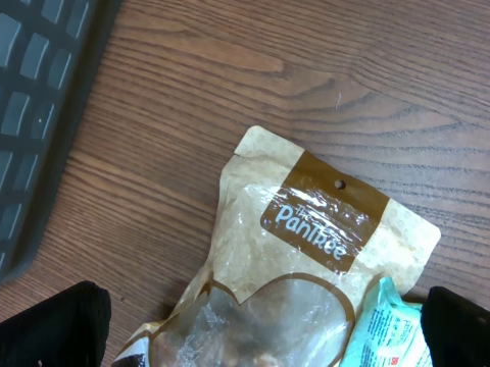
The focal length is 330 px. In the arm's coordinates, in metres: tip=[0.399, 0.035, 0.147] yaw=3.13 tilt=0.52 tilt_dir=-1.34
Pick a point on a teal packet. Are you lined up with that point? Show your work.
Teal packet: pixel (387, 343)
Going straight down, the gripper lands at: (286, 243)
Gap right in the image ≈ 0.064 m
Gap up in the image ≈ -0.059 m
Image right, in the arm's axes = (cos(yaw), sin(yaw)) = (cos(3.13), sin(3.13)) = (-1.000, 0.012)
Image up, in the arm's axes = (-sin(yaw), cos(yaw)) = (-0.012, -1.000)
Move = gap right × image right + gap up × image up = 0.064 × (-1.000, 0.012) + (-0.059) × (-0.012, -1.000) = (-0.063, 0.060) m
New position = tip + move = (0.399, 0.035) + (-0.063, 0.060) = (0.336, 0.095) m
Length of the move = √((-0.063)² + 0.060²) = 0.087 m
Lined up (within 0.02 m)? 0.087 ≥ 0.02, so no
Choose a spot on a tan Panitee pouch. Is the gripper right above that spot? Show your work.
Tan Panitee pouch: pixel (314, 234)
Going straight down, the gripper lands at: (286, 243)
Gap right in the image ≈ 0.019 m
Gap up in the image ≈ 0.006 m
Image right, in the arm's axes = (cos(yaw), sin(yaw)) = (cos(3.13), sin(3.13)) = (-1.000, 0.012)
Image up, in the arm's axes = (-sin(yaw), cos(yaw)) = (-0.012, -1.000)
Move = gap right × image right + gap up × image up = 0.019 × (-1.000, 0.012) + 0.006 × (-0.012, -1.000) = (-0.019, -0.006) m
New position = tip + move = (0.399, 0.035) + (-0.019, -0.006) = (0.380, 0.029) m
Length of the move = √((-0.019)² + (-0.006)²) = 0.01992 m
Lined up (within 0.02 m)? 0.01992 < 0.02, so yes
